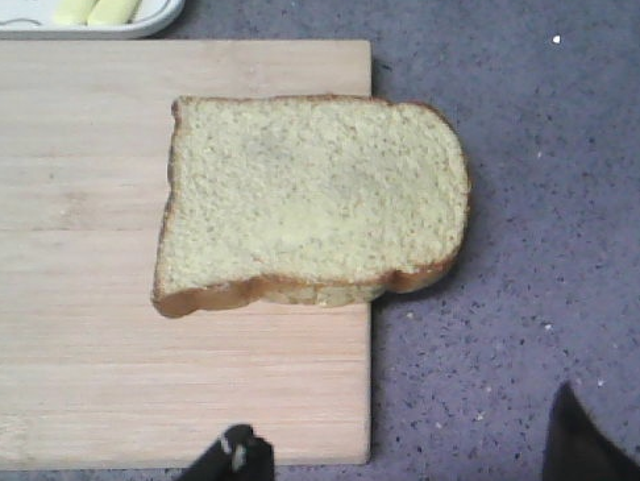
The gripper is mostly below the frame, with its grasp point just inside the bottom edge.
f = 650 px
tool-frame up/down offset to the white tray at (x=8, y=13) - up by 8.8 cm
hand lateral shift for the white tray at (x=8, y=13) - left by 24.0 cm
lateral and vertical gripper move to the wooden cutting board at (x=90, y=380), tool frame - left by 13.2 cm; down by 6.2 cm
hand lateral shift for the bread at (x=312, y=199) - left by 4.2 cm
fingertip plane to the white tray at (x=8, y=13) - 33.2 cm
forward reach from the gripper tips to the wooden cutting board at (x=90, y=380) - 14.7 cm
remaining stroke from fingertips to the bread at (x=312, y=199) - 20.0 cm
